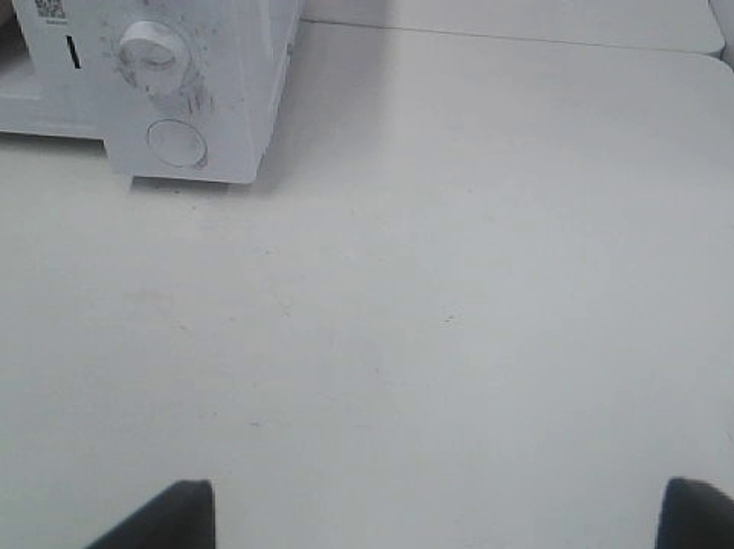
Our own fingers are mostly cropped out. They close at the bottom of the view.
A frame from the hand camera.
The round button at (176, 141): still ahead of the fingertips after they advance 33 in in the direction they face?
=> No
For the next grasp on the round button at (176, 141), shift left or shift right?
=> Left
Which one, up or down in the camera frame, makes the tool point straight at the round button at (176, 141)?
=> Up
